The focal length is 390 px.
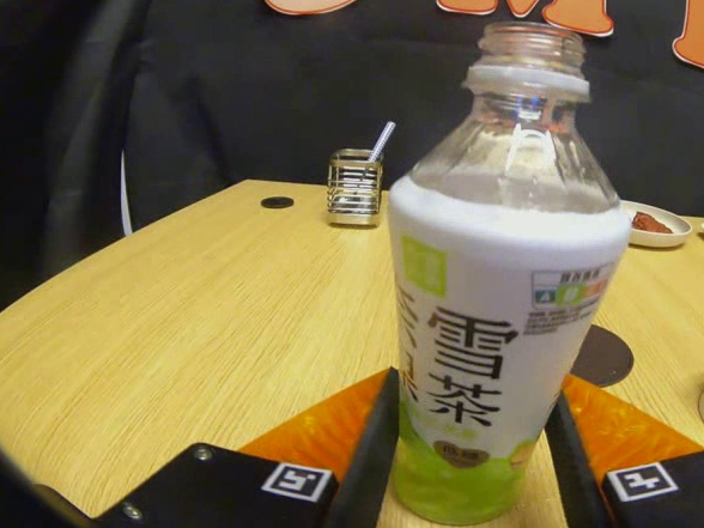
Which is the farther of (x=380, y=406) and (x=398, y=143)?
(x=398, y=143)

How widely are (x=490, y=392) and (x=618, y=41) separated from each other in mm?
744

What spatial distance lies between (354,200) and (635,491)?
45.8 cm

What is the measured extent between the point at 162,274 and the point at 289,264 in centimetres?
13.7

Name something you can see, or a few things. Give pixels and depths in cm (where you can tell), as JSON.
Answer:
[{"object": "straw", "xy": [382, 141], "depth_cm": 51.1}, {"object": "uncapped clear bottle", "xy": [503, 301]}, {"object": "table", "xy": [177, 349], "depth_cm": 26.6}, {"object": "dark round coaster", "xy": [605, 357], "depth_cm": 23.0}]

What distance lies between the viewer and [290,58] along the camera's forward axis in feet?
2.120

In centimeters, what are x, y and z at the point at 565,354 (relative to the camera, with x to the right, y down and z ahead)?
(5.1, 2.8, 8.4)

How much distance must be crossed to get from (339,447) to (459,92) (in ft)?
2.156

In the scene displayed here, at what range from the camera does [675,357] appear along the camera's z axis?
0.212 m

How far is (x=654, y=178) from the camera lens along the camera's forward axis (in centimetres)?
56.7

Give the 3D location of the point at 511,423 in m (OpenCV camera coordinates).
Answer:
(0.041, 0.053, 0.097)

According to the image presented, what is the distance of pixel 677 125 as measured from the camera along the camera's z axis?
0.505m

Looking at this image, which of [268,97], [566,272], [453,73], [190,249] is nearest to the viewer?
[566,272]

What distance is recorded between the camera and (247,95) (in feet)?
2.303

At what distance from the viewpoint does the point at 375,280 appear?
14.07 inches

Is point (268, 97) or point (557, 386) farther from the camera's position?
point (268, 97)

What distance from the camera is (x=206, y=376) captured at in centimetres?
24.1

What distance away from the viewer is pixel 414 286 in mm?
88
